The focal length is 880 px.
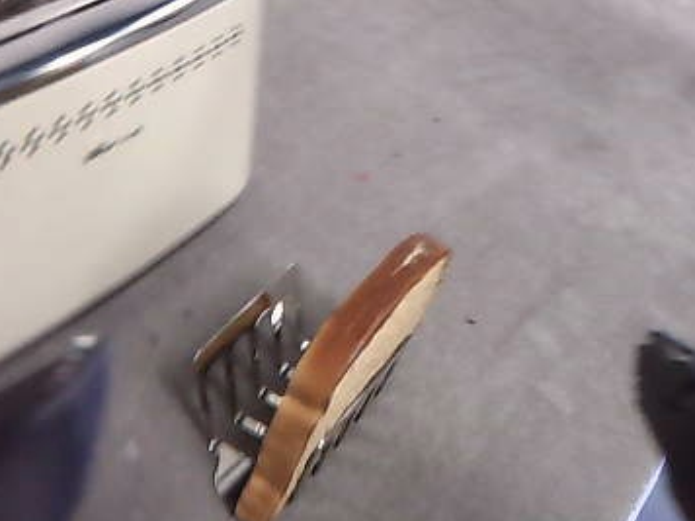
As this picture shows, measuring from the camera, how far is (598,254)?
578mm

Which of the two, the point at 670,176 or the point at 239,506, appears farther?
the point at 670,176

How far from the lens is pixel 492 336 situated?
1.716ft

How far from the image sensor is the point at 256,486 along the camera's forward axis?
398 mm

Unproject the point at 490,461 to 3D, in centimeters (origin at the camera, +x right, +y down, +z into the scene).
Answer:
(7.5, 10.5, 47.1)

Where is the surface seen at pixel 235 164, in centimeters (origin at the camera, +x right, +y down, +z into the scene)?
(-6.6, -5.6, 51.8)

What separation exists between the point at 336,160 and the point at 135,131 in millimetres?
208

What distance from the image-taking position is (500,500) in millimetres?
457

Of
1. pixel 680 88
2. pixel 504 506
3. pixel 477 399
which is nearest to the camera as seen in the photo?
pixel 504 506

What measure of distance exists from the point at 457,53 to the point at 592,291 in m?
0.250

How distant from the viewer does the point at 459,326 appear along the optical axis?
52.6 centimetres

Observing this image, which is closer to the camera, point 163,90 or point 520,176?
point 163,90

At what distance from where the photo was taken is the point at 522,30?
0.742m

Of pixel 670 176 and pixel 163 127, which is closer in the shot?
pixel 163 127

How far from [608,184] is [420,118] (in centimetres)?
14.3

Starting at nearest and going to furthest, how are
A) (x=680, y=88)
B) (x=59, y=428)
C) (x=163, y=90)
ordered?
(x=59, y=428)
(x=163, y=90)
(x=680, y=88)

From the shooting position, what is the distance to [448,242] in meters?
0.569

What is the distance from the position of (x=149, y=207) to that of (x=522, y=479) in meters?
0.240

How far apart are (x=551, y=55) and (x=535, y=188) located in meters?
0.167

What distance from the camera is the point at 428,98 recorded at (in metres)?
0.664

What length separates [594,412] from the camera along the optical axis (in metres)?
0.499

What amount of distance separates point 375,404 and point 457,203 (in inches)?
6.70

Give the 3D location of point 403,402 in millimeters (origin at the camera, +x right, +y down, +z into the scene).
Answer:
(30, 77, 487)
